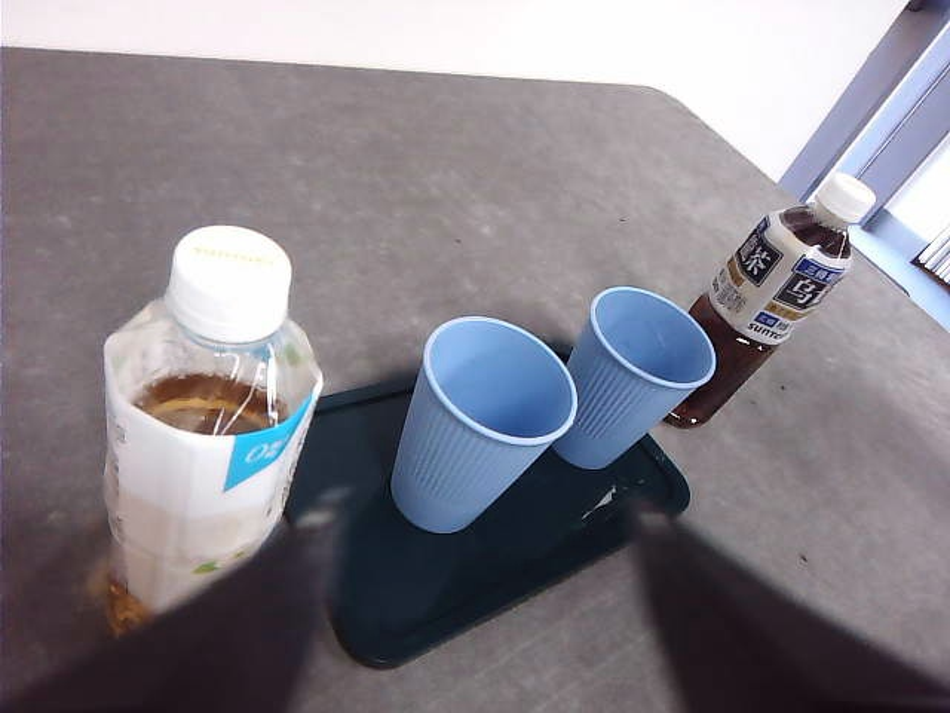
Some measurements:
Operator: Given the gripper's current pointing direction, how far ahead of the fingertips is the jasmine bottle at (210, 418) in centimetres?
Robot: 6.9 cm
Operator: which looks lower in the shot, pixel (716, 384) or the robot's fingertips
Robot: the robot's fingertips
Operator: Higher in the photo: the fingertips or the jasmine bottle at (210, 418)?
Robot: the jasmine bottle at (210, 418)
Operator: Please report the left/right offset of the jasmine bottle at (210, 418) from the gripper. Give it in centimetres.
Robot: 7.9 cm to the left
